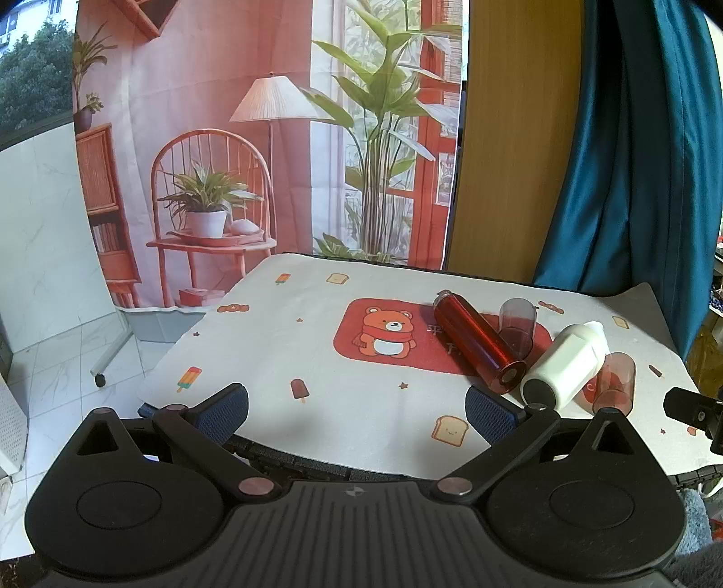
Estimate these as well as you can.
In this photo, of the mat at pixel 289,362 and the printed backdrop at pixel 254,135, the one closer to the camera is the mat.
Pixel 440,467 has a depth from the camera of 32.9 centimetres.
Going straight from the shiny red tumbler at pixel 480,342 to the white tumbler at pixel 565,364 covers 12.4 centimetres.
